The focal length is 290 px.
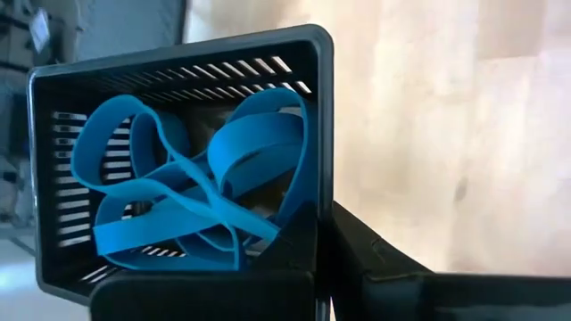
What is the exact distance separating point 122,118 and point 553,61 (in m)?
0.333

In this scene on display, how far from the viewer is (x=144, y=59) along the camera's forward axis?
11.9cm

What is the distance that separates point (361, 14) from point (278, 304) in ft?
1.191

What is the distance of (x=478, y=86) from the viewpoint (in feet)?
0.884

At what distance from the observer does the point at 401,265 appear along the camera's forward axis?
0.061 metres

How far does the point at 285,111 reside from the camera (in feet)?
0.482

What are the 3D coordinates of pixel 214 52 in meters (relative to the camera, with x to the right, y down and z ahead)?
(-0.028, -0.042, 0.108)

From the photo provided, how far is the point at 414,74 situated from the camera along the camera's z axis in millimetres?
300

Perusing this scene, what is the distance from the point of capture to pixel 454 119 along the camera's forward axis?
279 millimetres

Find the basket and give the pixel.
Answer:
[323,116]

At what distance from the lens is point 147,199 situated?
154 mm

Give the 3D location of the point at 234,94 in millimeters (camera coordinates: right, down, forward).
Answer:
(-28, -36, 151)

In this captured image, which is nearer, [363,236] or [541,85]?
[363,236]

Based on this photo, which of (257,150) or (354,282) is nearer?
(354,282)

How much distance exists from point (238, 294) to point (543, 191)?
0.305 metres

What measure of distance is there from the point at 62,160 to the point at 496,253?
0.342 m

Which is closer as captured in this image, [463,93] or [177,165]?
[177,165]

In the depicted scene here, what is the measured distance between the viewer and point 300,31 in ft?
0.312
